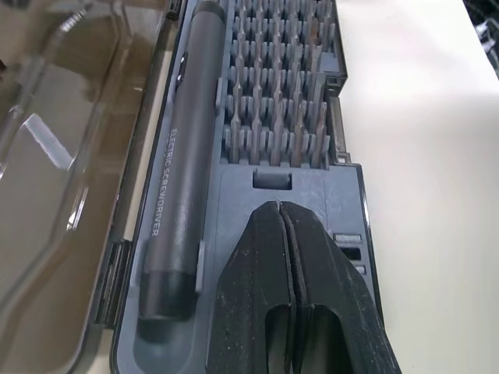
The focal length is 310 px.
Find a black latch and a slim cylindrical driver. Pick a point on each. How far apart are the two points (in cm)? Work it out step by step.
Black latch: pixel (118, 260), depth ~ 10.5 cm
Slim cylindrical driver: pixel (170, 265), depth ~ 9.0 cm
Difference across the image ~ 2.2 cm
Depth difference = 10.5 - 9.0 = 1.5 cm
Distance = sqrt(difference across the image**2 + depth difference**2) = sqrt(2.2**2 + 1.5**2) = 2.7 cm
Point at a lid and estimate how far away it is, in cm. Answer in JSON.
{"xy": [59, 178], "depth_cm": 12.5}
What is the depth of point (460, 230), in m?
0.126
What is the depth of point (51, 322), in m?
0.102
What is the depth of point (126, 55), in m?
0.158
